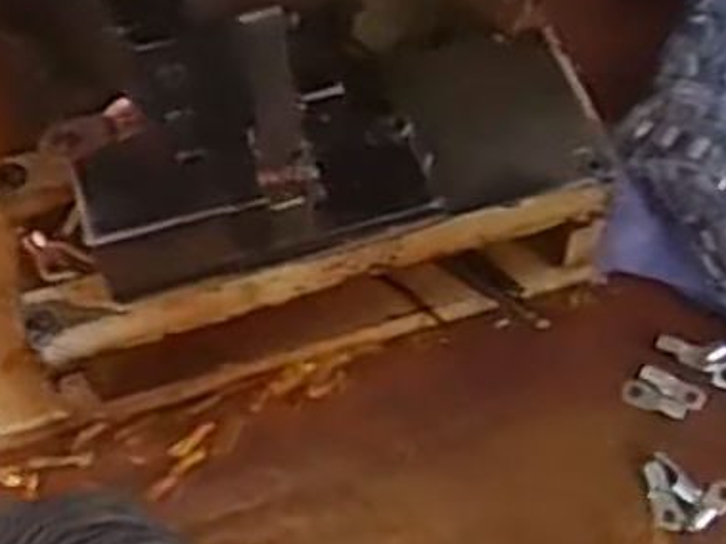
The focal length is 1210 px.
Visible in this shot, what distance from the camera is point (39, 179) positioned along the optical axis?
0.50 metres

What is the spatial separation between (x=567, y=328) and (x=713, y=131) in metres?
0.11

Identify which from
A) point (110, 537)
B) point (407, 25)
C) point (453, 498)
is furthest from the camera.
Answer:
point (407, 25)

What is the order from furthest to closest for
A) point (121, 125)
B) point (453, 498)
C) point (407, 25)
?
point (407, 25), point (453, 498), point (121, 125)

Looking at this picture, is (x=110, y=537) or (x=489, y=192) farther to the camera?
(x=489, y=192)

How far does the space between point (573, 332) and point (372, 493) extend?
0.12m

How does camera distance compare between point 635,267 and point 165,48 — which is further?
point 635,267

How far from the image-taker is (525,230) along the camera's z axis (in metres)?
0.50

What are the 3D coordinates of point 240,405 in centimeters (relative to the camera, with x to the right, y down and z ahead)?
(-5.3, 5.8, 52.3)

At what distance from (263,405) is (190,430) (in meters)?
0.03

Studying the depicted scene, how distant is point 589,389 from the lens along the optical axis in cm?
52.3

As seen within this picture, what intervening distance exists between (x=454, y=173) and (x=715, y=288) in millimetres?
137

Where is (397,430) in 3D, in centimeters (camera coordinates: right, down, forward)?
(1.5, 6.8, 51.9)

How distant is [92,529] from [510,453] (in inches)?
7.45

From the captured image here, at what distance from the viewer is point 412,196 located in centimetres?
46.8

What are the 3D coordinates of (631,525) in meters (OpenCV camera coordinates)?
(0.111, 0.105, 0.493)

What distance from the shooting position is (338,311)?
0.54 metres

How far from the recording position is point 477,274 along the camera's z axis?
1.717 ft

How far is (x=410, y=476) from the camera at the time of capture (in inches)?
20.05

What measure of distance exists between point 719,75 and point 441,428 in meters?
0.21

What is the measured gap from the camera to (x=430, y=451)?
51.5cm

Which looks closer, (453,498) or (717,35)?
(453,498)

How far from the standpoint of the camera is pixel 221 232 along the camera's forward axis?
0.45m
